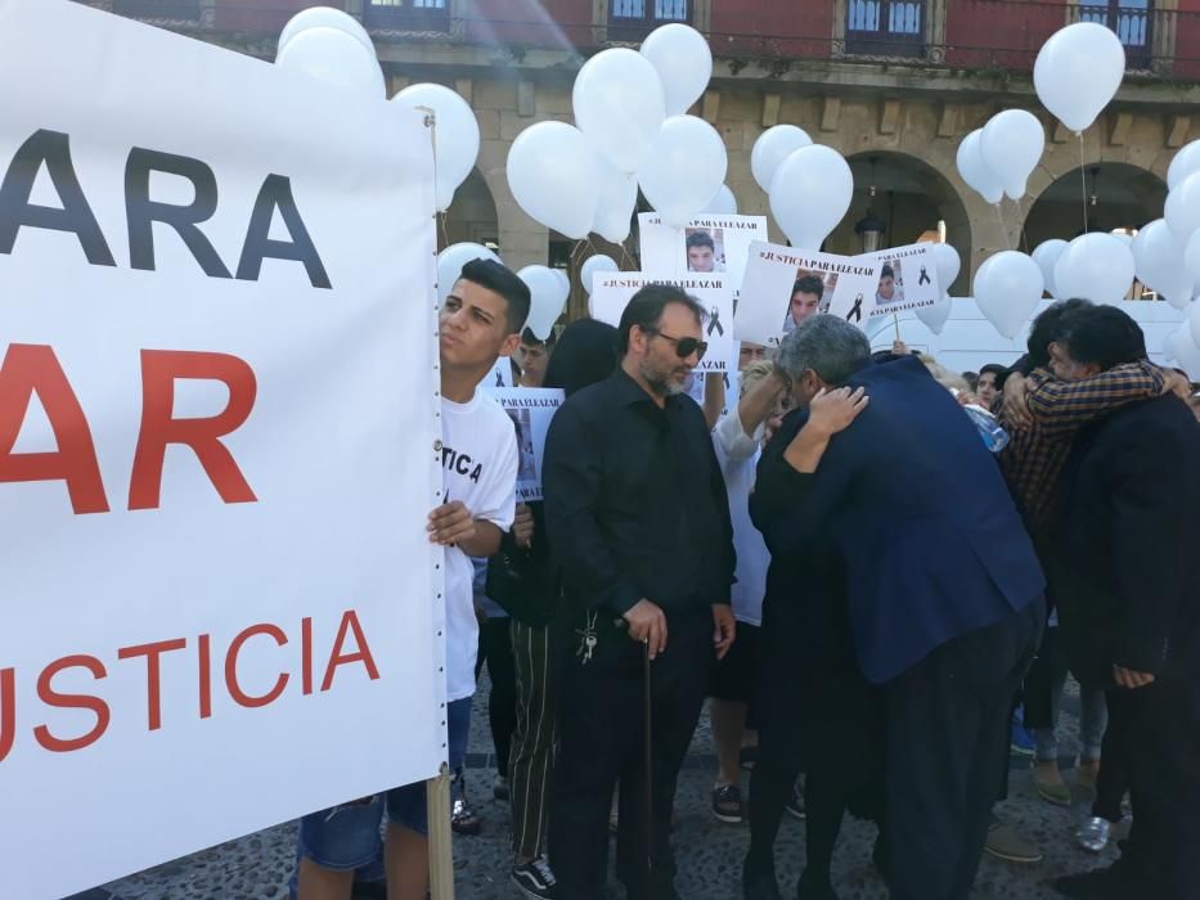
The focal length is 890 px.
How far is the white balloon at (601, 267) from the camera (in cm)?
619.5
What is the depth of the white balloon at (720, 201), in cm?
647.7
